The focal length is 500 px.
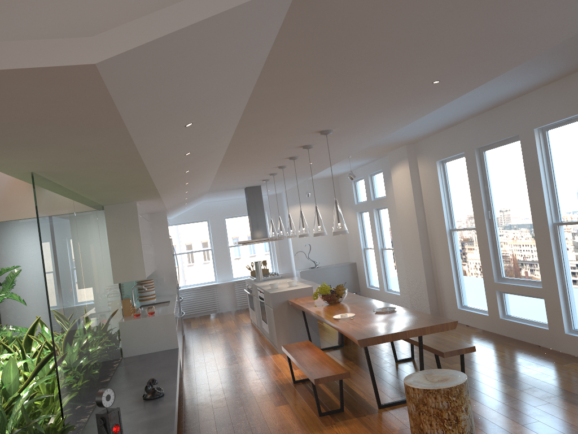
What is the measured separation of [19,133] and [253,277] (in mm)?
6908

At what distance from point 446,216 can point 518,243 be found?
1.49m

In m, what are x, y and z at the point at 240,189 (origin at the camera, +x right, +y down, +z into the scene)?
(-0.89, -0.52, 9.26)

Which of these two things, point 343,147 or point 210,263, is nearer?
point 343,147

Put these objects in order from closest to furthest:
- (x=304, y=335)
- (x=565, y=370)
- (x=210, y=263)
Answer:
(x=565, y=370) < (x=304, y=335) < (x=210, y=263)

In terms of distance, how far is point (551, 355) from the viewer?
5.14 metres

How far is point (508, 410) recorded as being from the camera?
155 inches

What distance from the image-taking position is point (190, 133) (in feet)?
11.2

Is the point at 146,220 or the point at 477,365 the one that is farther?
the point at 146,220

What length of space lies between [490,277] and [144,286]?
16.7 feet

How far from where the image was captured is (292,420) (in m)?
4.37

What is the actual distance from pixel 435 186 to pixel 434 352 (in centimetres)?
330

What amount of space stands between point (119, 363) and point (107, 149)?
3.68m

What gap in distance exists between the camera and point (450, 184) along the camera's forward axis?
7137mm

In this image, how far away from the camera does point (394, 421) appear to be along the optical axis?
4040mm

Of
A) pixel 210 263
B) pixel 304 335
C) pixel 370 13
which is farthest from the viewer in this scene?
pixel 210 263

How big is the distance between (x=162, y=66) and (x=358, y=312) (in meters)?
3.76

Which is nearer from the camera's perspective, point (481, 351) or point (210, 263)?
point (481, 351)

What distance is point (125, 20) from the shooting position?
5.88 ft

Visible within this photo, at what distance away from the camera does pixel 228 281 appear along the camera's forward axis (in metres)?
11.5

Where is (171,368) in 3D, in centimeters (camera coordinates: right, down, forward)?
(-125, 160, 530)

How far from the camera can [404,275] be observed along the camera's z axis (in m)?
8.74

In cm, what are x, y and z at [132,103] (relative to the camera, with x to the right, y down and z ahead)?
(-69, -50, 220)
